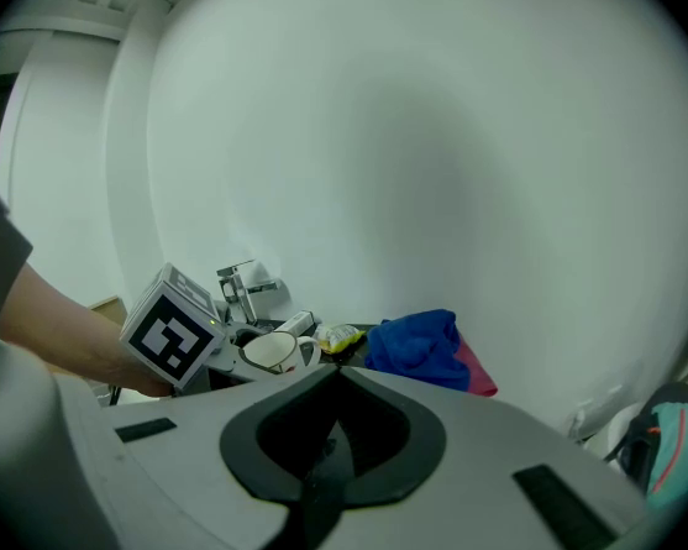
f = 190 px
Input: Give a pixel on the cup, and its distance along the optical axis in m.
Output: (274, 351), 0.21m
